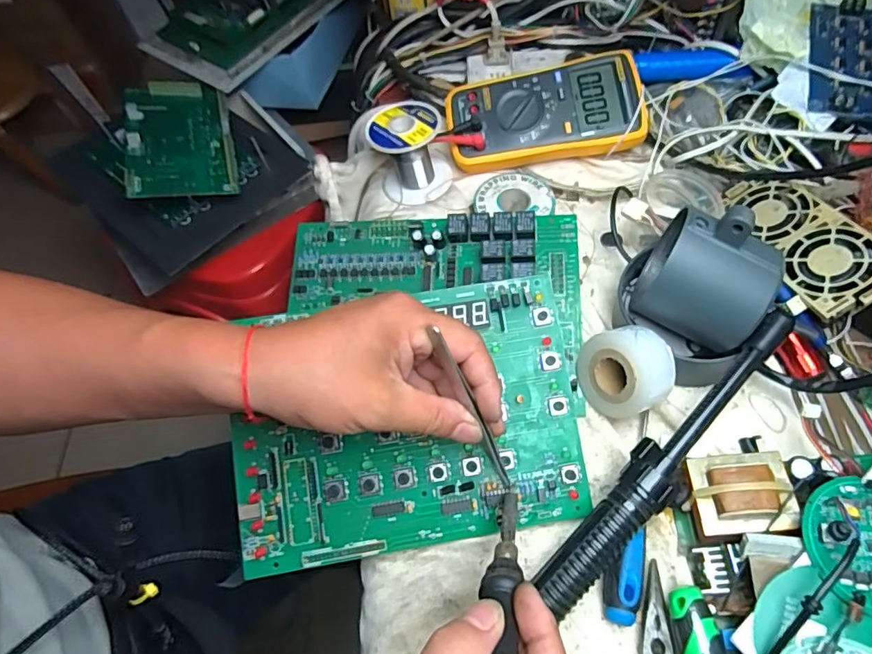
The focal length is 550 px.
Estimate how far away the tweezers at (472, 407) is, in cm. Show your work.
Edge pixels: (428, 327), (510, 486)
True size across the view ≈ 10.3 cm
Apparent size = √((510 - 428)² + (486 - 327)²) = 179 px
Depth = focal length · true size / apparent size = 550 · 10.3 / 179 = 31.6 cm
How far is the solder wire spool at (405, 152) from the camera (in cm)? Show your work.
Edge pixels: (408, 101), (408, 205)
True size across the view ≈ 9.4 cm
Apparent size = 205 - 101 = 104 px
Depth = focal length · true size / apparent size = 550 · 9.4 / 104 = 49.7 cm
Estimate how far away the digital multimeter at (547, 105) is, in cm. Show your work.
Edge pixels: (448, 137), (644, 100)
True size across the view ≈ 18.7 cm
Apparent size = √((644 - 448)² + (137 - 100)²) = 199 px
Depth = focal length · true size / apparent size = 550 · 18.7 / 199 = 51.7 cm
